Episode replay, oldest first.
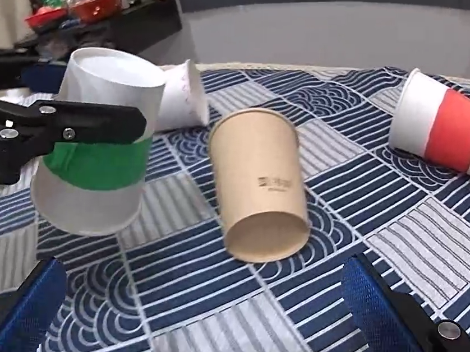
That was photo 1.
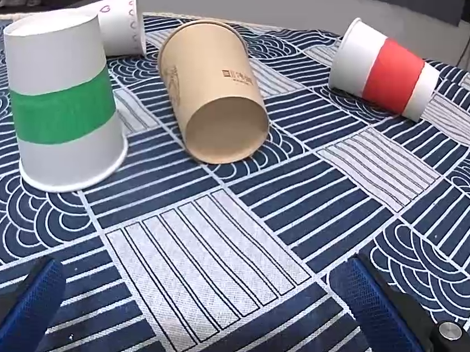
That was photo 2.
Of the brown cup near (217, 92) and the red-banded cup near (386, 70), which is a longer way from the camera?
red-banded cup
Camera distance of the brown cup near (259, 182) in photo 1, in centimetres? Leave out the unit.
19.1
